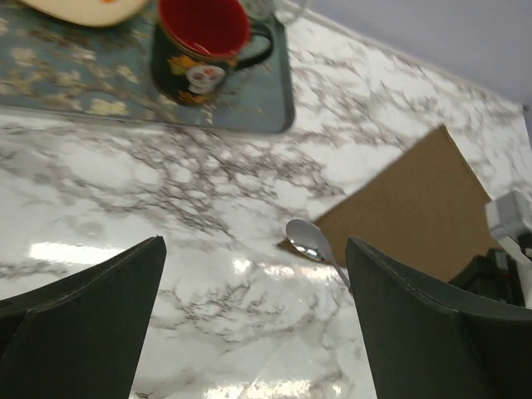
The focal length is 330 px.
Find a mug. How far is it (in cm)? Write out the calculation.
Pixel: (200, 35)
Edge pixels: (151, 52), (271, 52)
Apparent size = 271 - 151 = 120 px
Real size ≈ 15.7 cm
Depth = focal length × real size / apparent size = 330 × 15.7 / 120 = 43.2 cm
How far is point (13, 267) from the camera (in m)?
0.331
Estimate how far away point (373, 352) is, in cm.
11.3
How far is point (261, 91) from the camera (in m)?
0.503
